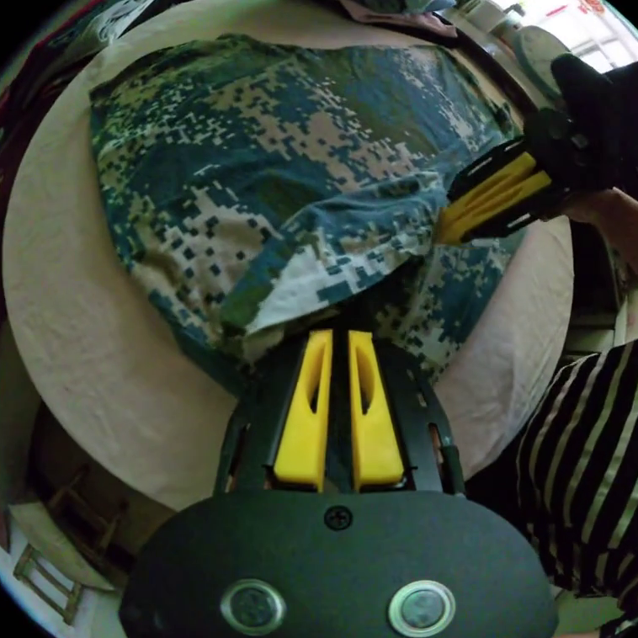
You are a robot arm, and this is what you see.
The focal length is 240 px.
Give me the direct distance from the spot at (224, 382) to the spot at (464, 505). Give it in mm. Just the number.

170

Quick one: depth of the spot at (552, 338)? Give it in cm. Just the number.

29.7

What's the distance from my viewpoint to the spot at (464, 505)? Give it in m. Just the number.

0.040

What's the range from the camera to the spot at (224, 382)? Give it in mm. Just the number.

171

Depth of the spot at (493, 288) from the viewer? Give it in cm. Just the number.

23.8

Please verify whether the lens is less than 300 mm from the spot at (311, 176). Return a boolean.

true

